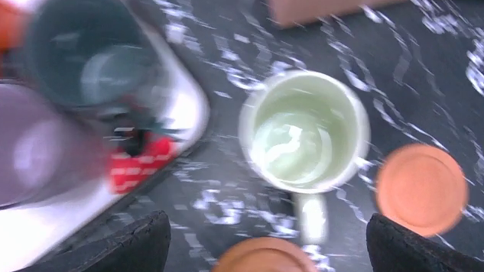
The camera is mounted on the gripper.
Operator: In a per-half count of items, which half's total, left or right, does the white tray at <11, 235> add to?
Robot: left
Operator: A hand reaching in from which edge of the photo is less likely to knock the white tray at <11, 235>, left or right?
Robot: right
Operator: With x counting up from the image's left edge, would assigning the mauve cup at <29, 155>'s x to the pale green cup at <303, 131> by mistake give an x that is too large or too small?
Robot: too small
Operator: If the mauve cup at <29, 155> and the pale green cup at <303, 131> got mixed up and traded places, where would the mauve cup at <29, 155> sit relative to the pale green cup at <303, 131> afterward, left or right?
Robot: right
